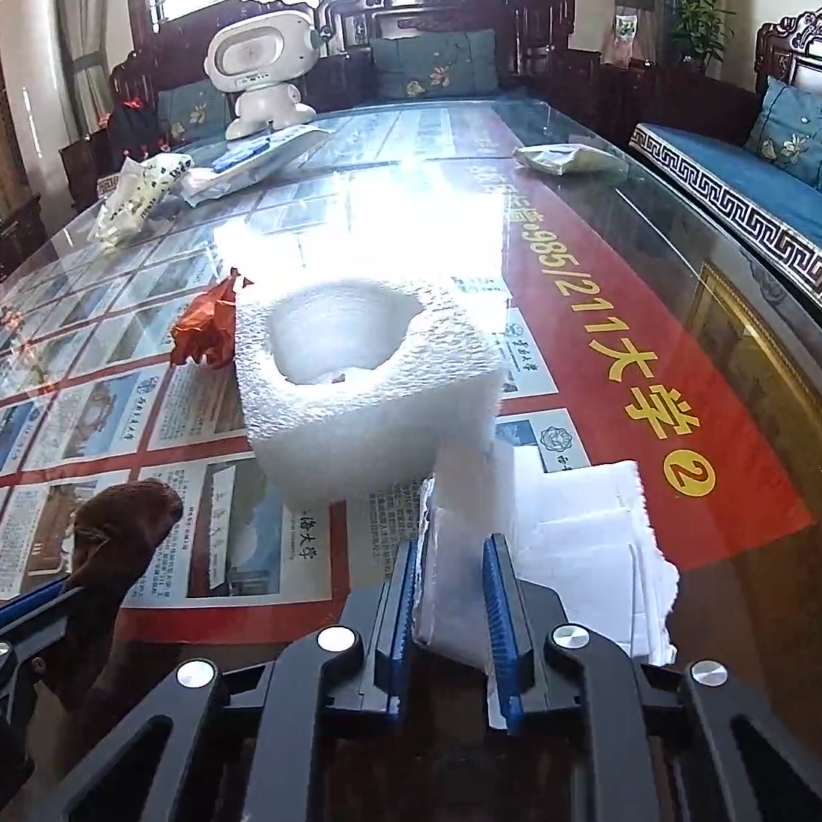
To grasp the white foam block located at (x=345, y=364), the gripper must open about 8 centimetres.
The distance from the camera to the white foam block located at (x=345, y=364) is 17 centimetres.
